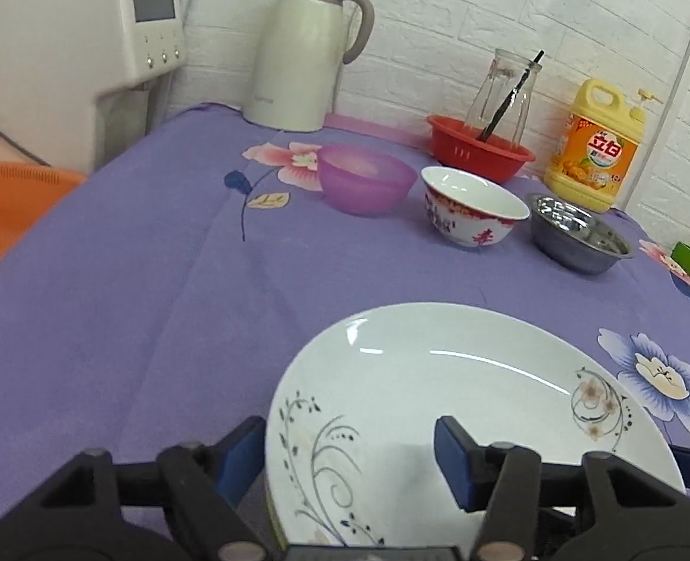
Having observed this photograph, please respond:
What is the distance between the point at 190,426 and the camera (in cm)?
18.7

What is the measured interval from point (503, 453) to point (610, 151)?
0.766 metres

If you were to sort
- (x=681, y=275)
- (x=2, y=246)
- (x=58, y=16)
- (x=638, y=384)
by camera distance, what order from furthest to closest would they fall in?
(x=681, y=275) → (x=2, y=246) → (x=58, y=16) → (x=638, y=384)

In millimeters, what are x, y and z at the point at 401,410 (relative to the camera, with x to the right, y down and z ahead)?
(23, 54, 178)

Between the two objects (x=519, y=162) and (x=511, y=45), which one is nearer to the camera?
(x=519, y=162)

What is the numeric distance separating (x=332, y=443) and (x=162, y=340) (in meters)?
0.125

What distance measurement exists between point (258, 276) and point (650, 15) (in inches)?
36.12

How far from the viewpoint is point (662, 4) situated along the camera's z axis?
59.5 centimetres

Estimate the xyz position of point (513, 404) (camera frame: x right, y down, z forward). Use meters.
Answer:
(0.079, 0.058, 0.192)

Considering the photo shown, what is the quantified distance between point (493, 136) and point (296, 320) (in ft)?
1.705

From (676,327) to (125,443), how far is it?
1.781ft

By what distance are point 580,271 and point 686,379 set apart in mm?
174

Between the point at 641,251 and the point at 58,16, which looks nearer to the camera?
the point at 58,16

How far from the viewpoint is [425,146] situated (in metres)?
0.743

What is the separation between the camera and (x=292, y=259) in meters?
0.328

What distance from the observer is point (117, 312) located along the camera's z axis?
0.777ft

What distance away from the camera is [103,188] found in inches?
14.22

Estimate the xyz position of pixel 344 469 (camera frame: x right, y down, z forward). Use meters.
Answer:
(-0.001, 0.067, 0.148)

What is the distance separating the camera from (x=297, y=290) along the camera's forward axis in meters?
0.295

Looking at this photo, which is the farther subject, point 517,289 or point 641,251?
point 641,251

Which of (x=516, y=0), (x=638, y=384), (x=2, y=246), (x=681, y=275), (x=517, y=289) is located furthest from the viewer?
(x=516, y=0)

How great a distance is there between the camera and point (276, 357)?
238 mm

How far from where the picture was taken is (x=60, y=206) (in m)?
0.320
